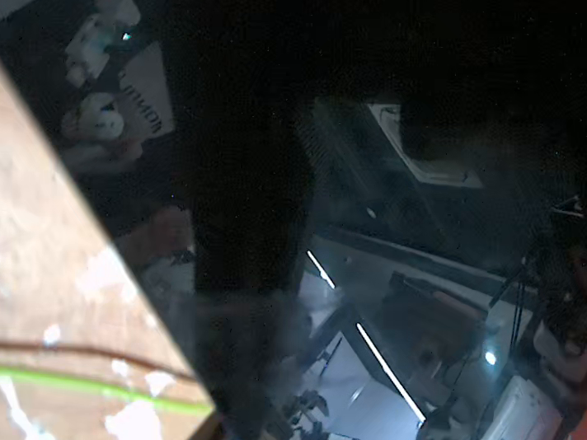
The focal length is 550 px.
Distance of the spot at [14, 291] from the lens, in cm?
15.3 centimeters

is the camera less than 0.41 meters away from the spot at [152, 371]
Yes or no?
yes

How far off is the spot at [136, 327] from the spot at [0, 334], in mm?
30 millimeters

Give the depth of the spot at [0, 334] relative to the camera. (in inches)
6.2 inches

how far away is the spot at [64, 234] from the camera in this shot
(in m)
0.150 meters

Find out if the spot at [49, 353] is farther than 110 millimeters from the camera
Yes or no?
yes

